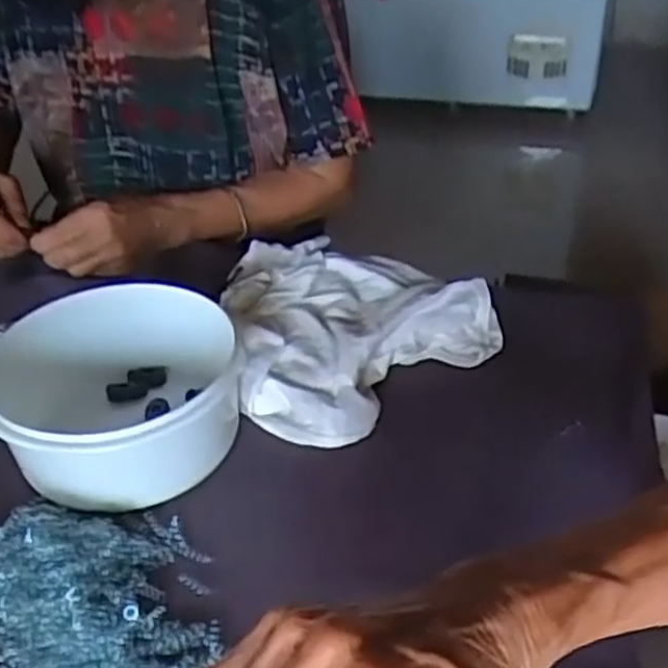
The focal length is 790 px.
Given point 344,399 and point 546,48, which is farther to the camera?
point 546,48

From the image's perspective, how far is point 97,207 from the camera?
0.692m

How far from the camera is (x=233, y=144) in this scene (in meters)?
0.789

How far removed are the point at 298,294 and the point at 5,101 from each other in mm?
443

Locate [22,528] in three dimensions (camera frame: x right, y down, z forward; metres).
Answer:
(-0.174, 0.109, 0.447)

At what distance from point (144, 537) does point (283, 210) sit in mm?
429

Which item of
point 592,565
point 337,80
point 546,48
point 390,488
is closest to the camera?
point 592,565

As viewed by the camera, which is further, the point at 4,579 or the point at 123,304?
the point at 123,304

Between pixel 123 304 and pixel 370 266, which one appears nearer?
pixel 123 304

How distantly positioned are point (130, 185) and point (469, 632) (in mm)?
679

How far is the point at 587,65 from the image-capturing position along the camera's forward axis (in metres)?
2.371

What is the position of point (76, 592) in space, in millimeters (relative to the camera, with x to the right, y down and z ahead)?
(-135, 135, 417)

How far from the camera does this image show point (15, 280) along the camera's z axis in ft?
2.415

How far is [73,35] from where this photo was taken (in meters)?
0.760

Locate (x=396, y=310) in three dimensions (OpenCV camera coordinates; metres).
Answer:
(0.047, -0.018, 0.596)

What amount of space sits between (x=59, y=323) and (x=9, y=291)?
20.0cm

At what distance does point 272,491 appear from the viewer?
52.5 cm

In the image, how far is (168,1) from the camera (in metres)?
0.684

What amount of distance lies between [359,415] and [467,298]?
0.486 ft

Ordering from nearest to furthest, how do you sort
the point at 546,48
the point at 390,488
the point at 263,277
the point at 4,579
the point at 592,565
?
the point at 592,565 → the point at 4,579 → the point at 390,488 → the point at 263,277 → the point at 546,48

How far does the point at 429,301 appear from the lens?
611 mm

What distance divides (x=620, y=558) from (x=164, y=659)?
24.6 centimetres

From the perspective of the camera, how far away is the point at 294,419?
1.831ft
